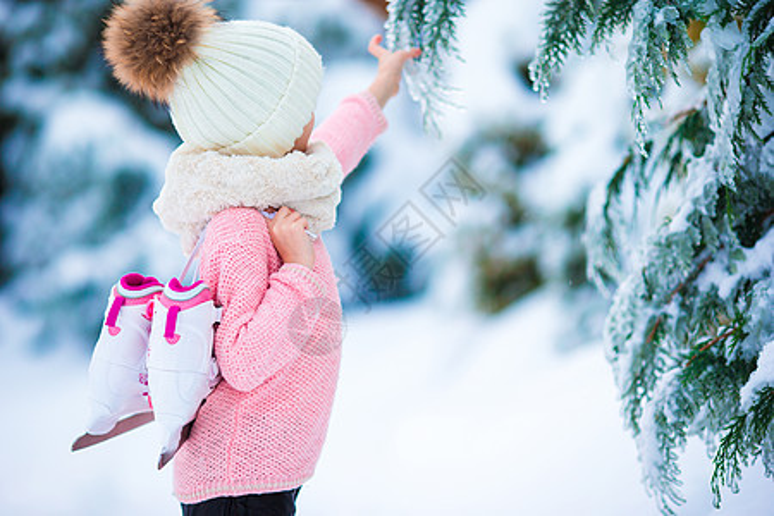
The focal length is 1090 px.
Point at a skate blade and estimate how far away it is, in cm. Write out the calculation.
Location: (114, 432)
Endpoints: (71, 448), (152, 415)
Size in pixels = √((152 − 71)² + (448 − 415)²) = 87 px
Actual size ≈ 11.0 cm
Depth = focal length × actual size / size in pixels = 1090 × 11.0 / 87 = 137.8 cm
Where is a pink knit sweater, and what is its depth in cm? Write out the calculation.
Location: (270, 346)
Endpoints: (233, 494), (346, 98)
Size in pixels = √((346 − 233)² + (494 − 98)²) = 412 px
Actual size ≈ 48.7 cm
Depth = focal length × actual size / size in pixels = 1090 × 48.7 / 412 = 128.8 cm
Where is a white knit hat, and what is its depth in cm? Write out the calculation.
Location: (246, 90)
Endpoints: (176, 126), (315, 52)
Size in pixels = √((315 − 176)² + (126 − 52)²) = 157 px
Actual size ≈ 18.8 cm
Depth = focal length × actual size / size in pixels = 1090 × 18.8 / 157 = 130.5 cm
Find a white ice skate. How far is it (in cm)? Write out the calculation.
Location: (181, 358)
Endpoints: (162, 466), (190, 286)
Size in pixels = √((190 − 162)² + (466 − 286)²) = 182 px
Actual size ≈ 20.4 cm
Depth = focal length × actual size / size in pixels = 1090 × 20.4 / 182 = 122.2 cm
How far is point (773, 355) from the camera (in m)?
1.219
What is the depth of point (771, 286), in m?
1.282
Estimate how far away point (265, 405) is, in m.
1.296
